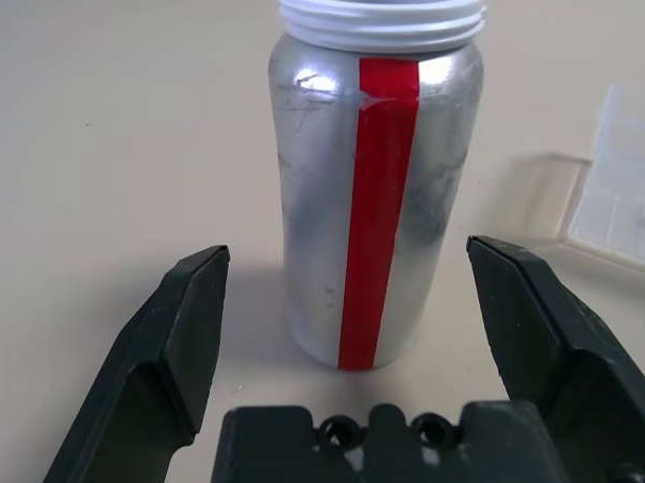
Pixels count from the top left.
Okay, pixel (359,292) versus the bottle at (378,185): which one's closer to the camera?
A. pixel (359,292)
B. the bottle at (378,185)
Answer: B
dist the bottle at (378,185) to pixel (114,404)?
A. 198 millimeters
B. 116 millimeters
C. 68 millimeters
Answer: C
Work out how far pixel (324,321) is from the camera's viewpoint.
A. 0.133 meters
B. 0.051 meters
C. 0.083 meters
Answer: A
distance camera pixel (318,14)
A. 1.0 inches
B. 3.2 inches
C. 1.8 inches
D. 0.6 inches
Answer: B
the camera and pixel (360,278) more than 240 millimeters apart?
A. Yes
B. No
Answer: B
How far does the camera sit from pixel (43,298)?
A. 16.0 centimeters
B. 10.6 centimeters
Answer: A
